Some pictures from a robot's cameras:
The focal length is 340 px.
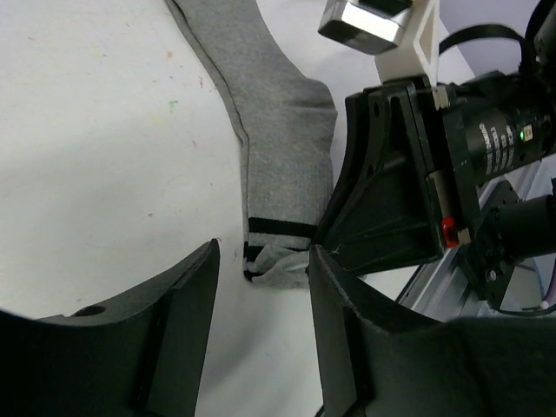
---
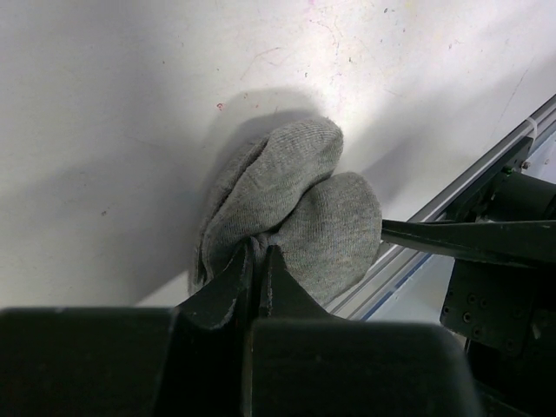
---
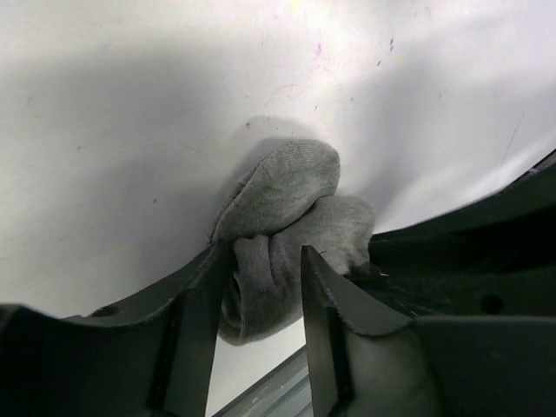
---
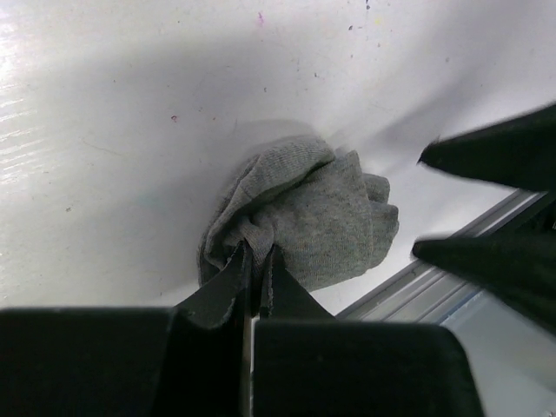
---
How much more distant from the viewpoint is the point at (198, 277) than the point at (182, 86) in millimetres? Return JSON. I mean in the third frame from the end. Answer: {"answer_mm": 39}
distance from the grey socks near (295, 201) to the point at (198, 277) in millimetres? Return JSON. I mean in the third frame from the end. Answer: {"answer_mm": 56}
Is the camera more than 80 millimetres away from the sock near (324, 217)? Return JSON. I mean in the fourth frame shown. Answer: {"answer": true}
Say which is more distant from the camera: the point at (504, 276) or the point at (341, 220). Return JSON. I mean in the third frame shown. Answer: {"answer": "point at (341, 220)"}
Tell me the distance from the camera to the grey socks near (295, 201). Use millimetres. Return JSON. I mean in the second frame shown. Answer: {"answer_mm": 157}
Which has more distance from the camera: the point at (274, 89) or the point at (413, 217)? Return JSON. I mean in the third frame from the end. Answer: {"answer": "point at (413, 217)"}
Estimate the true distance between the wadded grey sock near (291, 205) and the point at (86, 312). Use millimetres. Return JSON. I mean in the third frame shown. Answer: {"answer_mm": 103}
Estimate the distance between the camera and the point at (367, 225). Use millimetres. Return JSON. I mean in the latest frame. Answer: {"answer_mm": 155}
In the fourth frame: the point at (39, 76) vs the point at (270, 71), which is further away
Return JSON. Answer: {"answer": "point at (270, 71)"}
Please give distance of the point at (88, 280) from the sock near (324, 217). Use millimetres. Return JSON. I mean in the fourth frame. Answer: {"answer_mm": 106}
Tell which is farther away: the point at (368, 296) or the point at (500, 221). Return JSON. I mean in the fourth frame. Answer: {"answer": "point at (500, 221)"}
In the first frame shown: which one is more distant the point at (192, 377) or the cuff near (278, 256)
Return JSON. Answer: {"answer": "cuff near (278, 256)"}
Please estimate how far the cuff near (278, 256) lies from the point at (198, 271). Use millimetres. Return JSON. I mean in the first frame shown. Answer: {"answer_mm": 114}
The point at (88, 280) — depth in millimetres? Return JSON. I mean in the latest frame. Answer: {"answer_mm": 144}
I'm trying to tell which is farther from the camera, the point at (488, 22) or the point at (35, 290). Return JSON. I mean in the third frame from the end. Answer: {"answer": "point at (488, 22)"}
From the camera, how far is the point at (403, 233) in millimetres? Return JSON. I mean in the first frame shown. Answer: {"answer_mm": 203}
